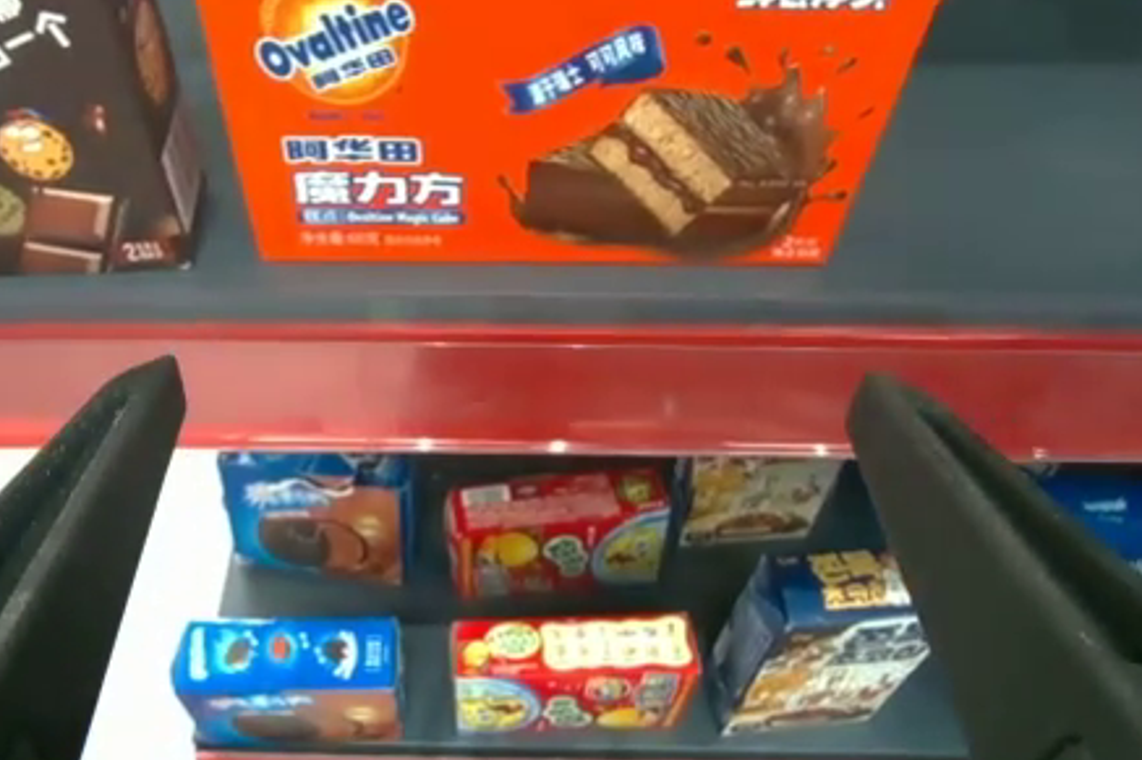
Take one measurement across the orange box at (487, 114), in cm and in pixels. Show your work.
True size ≈ 15.7 cm
Edge pixels: (226, 114), (887, 114)
Apparent size = 887 - 226 = 661 px
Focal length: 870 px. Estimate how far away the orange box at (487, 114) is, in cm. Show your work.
Distance from the camera = focal length · true size / apparent size = 870 · 15.7 / 661 = 20.7 cm
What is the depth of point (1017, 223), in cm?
25.8
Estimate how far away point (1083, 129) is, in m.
0.294
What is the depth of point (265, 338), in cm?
23.3
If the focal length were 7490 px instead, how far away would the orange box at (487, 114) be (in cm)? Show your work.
Distance from the camera = focal length · true size / apparent size = 7490 · 15.7 / 661 = 177.9 cm
